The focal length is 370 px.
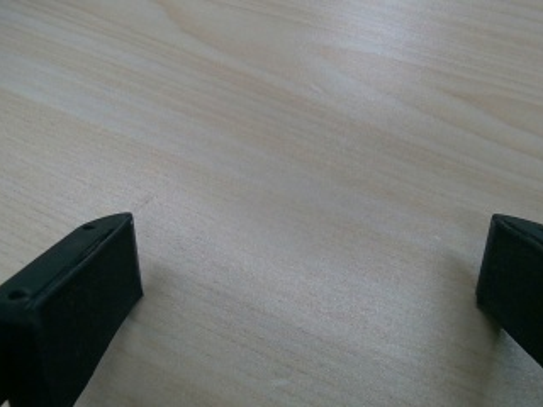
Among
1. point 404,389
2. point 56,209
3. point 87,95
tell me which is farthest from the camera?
point 87,95

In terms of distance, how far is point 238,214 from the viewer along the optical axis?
4.33 inches

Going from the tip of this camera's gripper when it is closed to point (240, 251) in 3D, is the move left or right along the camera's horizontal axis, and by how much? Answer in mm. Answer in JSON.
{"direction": "left", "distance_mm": 18}

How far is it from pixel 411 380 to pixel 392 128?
77 millimetres

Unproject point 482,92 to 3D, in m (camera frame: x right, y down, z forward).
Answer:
(0.076, -0.040, 0.131)

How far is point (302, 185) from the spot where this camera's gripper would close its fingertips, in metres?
0.012

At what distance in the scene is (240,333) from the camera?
0.095 m

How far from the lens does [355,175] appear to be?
0.116 m

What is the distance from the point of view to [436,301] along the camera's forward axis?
98 mm

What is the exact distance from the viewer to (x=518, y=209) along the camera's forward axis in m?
0.110

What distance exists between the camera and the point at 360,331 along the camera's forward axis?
0.095 metres

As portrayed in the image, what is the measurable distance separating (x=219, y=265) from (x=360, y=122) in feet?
0.219

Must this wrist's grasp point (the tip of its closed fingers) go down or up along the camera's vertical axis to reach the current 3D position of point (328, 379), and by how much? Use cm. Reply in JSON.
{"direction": "down", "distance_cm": 3.6}

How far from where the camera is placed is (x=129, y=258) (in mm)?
80

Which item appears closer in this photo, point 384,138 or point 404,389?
point 404,389

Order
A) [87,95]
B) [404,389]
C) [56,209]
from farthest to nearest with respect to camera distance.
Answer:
[87,95]
[56,209]
[404,389]

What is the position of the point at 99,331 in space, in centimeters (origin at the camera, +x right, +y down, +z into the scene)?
(-3.3, 2.5, 7.0)

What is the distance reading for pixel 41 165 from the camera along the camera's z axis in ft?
0.388

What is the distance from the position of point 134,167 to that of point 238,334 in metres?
0.062

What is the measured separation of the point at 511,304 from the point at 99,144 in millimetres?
123

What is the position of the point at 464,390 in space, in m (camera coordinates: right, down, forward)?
(0.047, 0.045, 0.088)

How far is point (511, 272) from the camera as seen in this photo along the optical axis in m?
0.075

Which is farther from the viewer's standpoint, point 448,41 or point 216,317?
point 448,41

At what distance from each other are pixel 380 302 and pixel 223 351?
0.141 ft

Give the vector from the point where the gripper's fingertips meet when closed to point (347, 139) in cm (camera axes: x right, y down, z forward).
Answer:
(1.6, -2.8, 1.0)

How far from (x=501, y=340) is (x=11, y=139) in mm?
159

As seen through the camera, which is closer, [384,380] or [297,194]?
[384,380]
